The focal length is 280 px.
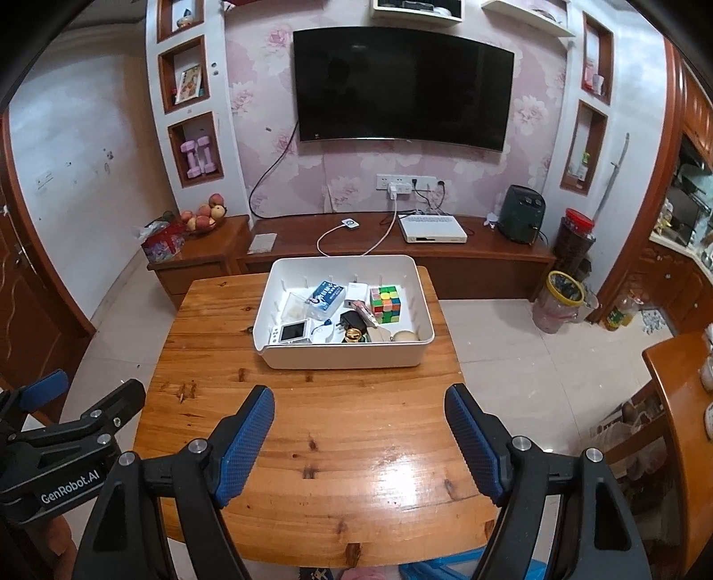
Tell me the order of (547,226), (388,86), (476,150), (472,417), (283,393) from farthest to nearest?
(547,226) > (476,150) > (388,86) > (283,393) > (472,417)

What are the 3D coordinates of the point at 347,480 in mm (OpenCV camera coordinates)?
(-19, 244, 356)

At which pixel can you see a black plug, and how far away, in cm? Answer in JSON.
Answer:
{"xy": [352, 319], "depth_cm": 53.8}

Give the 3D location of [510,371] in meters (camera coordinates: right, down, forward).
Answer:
(0.734, 0.273, 1.188)

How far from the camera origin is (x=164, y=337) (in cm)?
133.6

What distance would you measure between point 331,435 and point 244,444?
13.77 inches

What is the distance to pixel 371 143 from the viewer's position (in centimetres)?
118.5

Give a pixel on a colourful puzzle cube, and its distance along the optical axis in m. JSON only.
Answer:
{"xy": [386, 304], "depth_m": 0.525}

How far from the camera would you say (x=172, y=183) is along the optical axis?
3.662 feet

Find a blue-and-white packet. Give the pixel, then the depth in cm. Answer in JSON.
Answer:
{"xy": [328, 295], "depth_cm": 57.1}

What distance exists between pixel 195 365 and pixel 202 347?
4.4cm

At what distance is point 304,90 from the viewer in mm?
912

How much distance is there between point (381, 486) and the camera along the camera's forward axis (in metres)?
0.349

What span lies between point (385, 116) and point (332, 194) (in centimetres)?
52.5

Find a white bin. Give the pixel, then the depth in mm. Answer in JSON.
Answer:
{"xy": [343, 357], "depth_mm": 451}

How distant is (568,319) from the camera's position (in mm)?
1202

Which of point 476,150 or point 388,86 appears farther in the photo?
point 476,150

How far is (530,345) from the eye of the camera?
1284 millimetres

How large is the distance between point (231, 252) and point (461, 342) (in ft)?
3.905

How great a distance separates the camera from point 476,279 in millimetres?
1383

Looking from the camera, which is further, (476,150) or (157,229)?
(476,150)

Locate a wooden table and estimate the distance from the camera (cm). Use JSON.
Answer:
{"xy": [312, 428], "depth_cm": 41.3}
